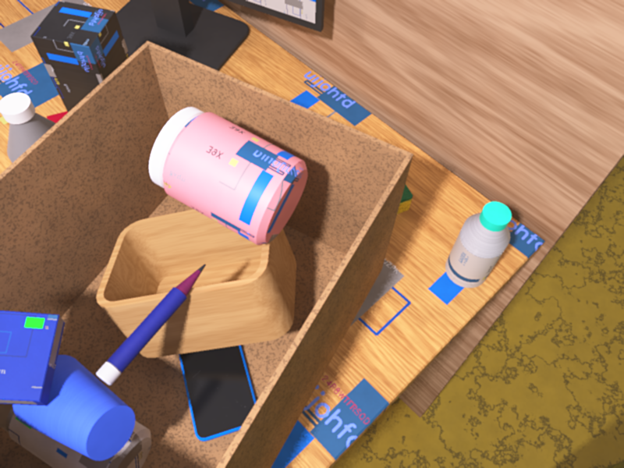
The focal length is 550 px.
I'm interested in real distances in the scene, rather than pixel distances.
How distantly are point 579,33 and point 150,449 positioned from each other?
0.59 meters

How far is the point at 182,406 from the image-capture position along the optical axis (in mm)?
586

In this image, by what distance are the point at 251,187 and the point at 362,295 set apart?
0.21m

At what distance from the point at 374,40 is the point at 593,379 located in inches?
51.03

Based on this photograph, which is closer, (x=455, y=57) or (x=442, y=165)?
(x=455, y=57)

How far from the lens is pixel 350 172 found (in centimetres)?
55.7

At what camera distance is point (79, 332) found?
2.059 feet

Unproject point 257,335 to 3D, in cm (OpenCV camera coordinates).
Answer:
(-5.4, 10.1, 54.9)

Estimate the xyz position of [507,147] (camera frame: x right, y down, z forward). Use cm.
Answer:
(24.2, -10.8, 68.1)

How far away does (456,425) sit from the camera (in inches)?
59.14

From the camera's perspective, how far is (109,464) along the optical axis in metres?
0.49

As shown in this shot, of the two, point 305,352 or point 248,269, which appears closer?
point 305,352

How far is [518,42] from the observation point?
581 mm

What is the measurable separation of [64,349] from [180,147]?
29.7cm

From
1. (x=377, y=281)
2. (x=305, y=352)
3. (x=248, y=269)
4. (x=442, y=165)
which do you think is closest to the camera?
(x=305, y=352)

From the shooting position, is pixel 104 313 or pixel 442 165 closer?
pixel 104 313

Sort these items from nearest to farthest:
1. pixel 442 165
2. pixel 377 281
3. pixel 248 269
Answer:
pixel 248 269
pixel 377 281
pixel 442 165

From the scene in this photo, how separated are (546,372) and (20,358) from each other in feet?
4.91

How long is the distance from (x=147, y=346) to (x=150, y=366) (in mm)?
53

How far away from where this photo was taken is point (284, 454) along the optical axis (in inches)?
22.29

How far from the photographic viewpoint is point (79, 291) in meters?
0.65

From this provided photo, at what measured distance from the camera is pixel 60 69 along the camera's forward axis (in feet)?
2.05

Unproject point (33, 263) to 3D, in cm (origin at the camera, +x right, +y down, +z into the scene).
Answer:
(-28.0, 2.9, 55.4)
